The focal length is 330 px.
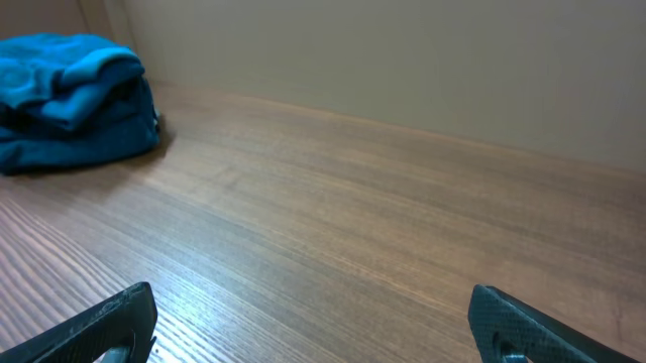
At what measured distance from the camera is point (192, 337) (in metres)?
0.27

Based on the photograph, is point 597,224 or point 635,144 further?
point 635,144

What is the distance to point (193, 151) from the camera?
55.7cm

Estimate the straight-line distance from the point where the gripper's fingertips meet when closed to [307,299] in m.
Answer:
0.22

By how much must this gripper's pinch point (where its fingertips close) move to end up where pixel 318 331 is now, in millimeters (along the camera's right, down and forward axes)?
(-1, 92, 180)

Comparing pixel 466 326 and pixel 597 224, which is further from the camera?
pixel 597 224

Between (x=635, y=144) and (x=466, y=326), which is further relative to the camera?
(x=635, y=144)

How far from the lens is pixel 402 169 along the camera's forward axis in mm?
498

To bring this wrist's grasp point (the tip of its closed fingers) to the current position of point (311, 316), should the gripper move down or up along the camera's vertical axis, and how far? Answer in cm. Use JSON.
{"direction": "down", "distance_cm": 8.5}

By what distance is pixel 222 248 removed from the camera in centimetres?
36.0

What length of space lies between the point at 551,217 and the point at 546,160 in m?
0.16

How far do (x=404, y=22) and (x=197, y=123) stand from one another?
1.419 ft

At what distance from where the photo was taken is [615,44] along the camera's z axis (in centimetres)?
42.8

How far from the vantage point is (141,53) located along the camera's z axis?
93.5 cm

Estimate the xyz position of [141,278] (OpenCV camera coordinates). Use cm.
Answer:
(-17.8, 9.8, 32.5)

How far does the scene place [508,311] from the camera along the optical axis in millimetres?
78

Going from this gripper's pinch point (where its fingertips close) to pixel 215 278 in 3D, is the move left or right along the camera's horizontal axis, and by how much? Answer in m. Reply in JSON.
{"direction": "left", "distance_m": 0.103}

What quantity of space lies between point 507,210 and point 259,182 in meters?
0.33

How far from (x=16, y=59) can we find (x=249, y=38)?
0.40 metres

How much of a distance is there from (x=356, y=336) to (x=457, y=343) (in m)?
0.08

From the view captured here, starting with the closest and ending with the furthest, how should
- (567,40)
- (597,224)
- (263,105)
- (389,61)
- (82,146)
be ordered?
(597,224), (567,40), (82,146), (389,61), (263,105)

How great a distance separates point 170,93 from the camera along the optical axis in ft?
2.75

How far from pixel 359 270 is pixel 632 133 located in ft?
1.49

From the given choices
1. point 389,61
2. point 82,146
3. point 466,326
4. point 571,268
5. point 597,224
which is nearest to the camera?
point 466,326

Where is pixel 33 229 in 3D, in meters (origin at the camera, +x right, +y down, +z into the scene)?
(-0.345, 0.059, 0.391)

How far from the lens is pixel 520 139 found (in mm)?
540

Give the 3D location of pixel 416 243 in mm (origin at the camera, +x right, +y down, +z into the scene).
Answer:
(107, 70, 363)
